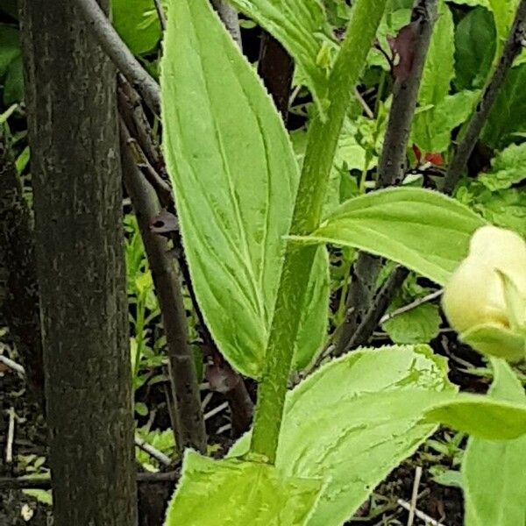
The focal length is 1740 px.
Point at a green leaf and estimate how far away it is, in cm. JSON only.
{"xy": [404, 230], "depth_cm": 72.4}
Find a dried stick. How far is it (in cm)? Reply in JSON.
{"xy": [167, 304], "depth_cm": 105.6}
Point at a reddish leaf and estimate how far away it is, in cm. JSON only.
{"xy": [404, 49], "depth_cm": 94.0}
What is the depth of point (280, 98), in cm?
101.2
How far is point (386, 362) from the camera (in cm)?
83.1
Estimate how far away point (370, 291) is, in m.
1.060
